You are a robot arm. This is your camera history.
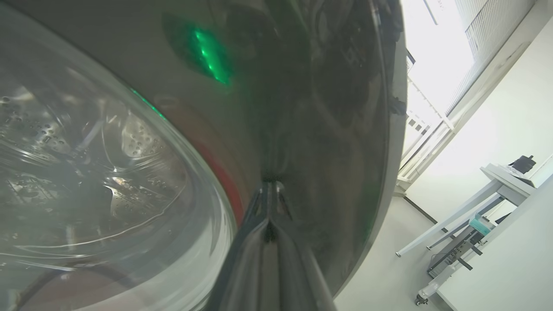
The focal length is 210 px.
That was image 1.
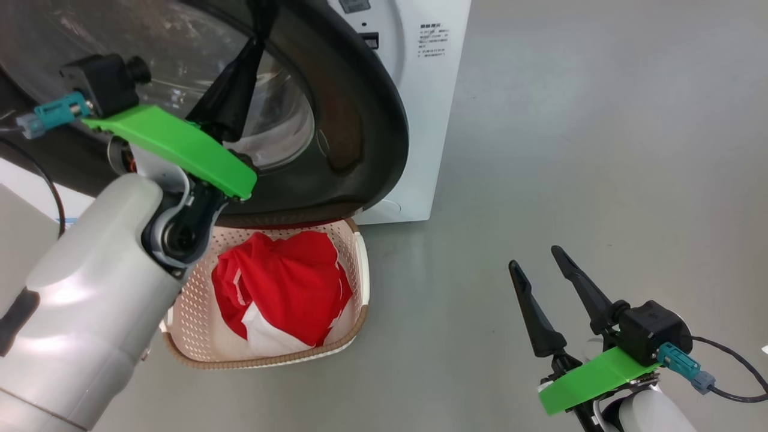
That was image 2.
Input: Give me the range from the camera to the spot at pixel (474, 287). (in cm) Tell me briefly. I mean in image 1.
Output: 111.9 cm or so.
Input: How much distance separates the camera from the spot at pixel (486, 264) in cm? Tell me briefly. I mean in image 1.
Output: 110.7 cm.
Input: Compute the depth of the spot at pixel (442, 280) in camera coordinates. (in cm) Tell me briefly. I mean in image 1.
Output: The depth is 122.9 cm.
